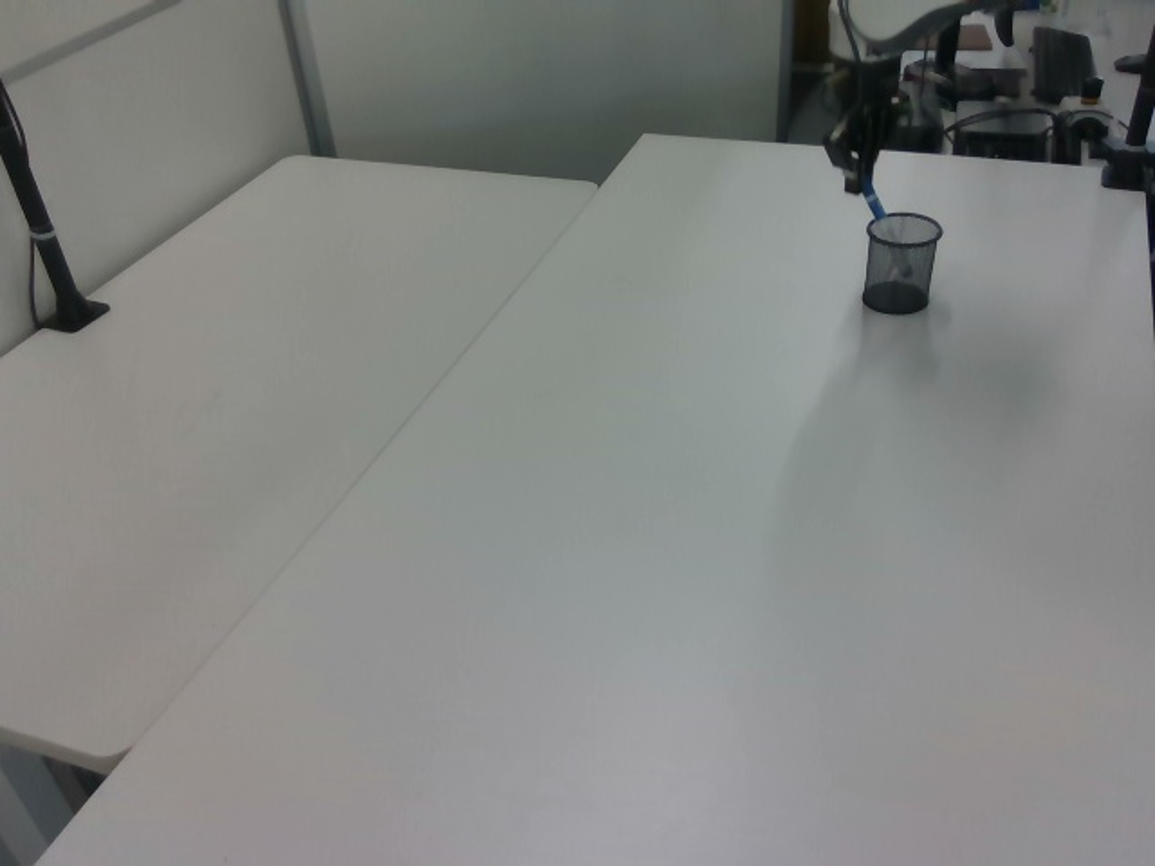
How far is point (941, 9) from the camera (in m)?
1.038
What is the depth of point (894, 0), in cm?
105.5
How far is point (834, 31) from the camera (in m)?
1.227
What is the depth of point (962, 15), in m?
1.030
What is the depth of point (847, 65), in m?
1.249
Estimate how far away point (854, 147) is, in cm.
131.8
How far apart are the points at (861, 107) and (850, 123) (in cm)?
2.2
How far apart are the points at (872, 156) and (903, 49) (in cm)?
25.5
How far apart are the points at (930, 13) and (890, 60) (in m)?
0.204
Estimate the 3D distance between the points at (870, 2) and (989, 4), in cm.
11.4
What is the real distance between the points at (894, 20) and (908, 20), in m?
0.014
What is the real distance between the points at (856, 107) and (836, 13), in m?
0.108
